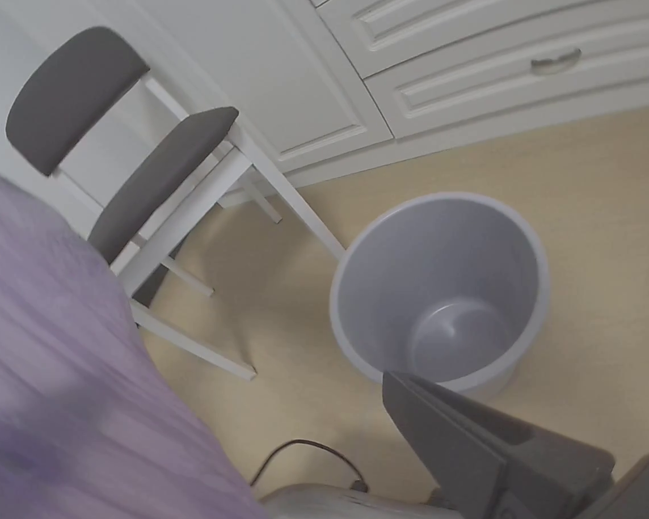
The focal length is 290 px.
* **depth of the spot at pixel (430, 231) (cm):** 39.1
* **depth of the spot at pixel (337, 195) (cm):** 86.1
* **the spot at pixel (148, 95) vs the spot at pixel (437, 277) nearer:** spot at pixel (437, 277)
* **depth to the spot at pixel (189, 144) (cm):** 38.9
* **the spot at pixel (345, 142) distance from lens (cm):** 76.7
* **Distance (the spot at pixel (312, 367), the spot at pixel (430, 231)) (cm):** 36.1
